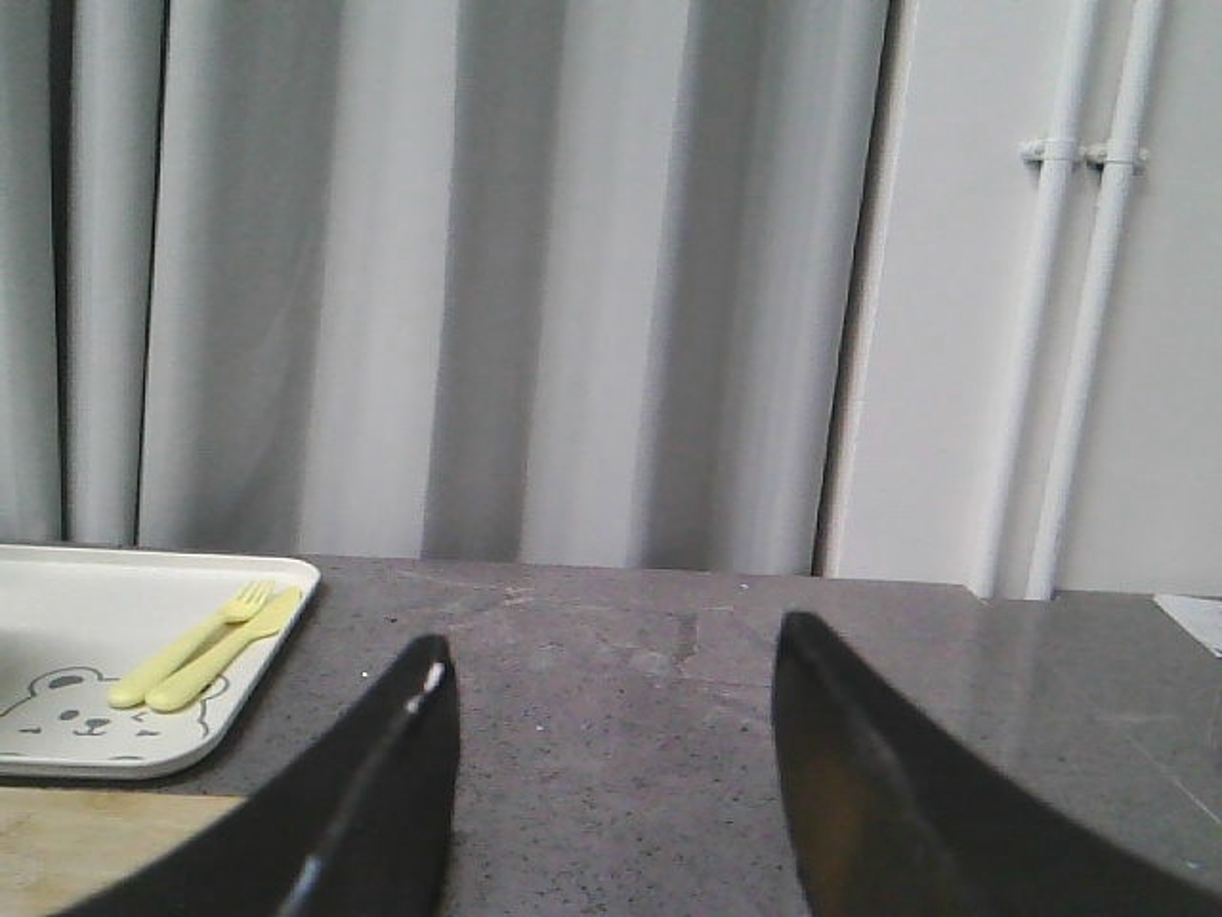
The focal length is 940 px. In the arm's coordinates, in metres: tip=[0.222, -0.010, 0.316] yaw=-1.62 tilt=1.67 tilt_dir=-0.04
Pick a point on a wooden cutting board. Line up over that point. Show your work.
Wooden cutting board: at (69, 841)
Spot straight below the gripper: below the picture
Gap right in the picture ~ -0.214 m
Gap up in the picture ~ 0.221 m
Picture right, in the arm's axes = (cos(yaw), sin(yaw)) = (cos(-1.62), sin(-1.62)) = (-0.049, -0.999)
Picture up, in the arm's axes = (-sin(yaw), cos(yaw)) = (0.999, -0.049)
Move = gap right * picture right + gap up * picture up = -0.214 * (-0.049, -0.999) + 0.221 * (0.999, -0.049) = (0.231, 0.203) m
Target = tip + move = (0.222, -0.010) + (0.231, 0.203) = (0.453, 0.193) m
Length of the move = sqrt(0.231**2 + 0.203**2) = 0.308 m
Lined up before the move (within 0.02 m)? 0.308 >= 0.02, so no
